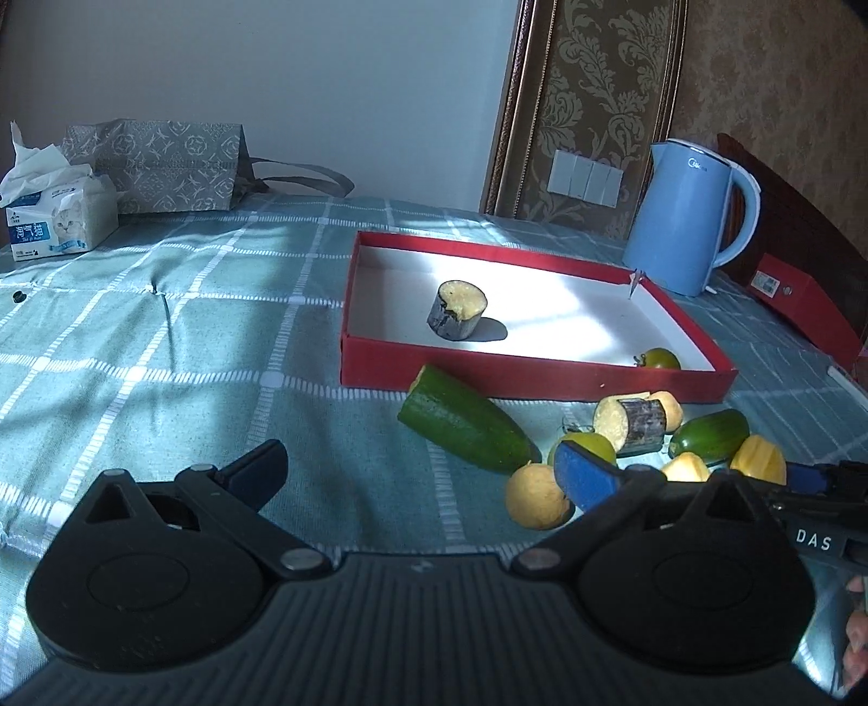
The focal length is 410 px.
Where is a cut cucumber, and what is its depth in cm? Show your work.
Pixel: (444, 410)
Opposite edges: (456, 456), (489, 400)
Apparent size = √((489 − 456)² + (456 − 400)²) = 65 px
Physical size ≈ 3.1 cm
Depth = focal length × physical size / apparent size = 410 × 3.1 / 65 = 19.6 cm
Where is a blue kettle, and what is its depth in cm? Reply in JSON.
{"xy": [676, 234], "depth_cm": 50.8}
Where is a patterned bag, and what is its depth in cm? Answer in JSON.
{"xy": [164, 165], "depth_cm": 41.7}
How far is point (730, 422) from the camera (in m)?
0.206
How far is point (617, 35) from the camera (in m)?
0.578
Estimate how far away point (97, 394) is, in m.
0.177
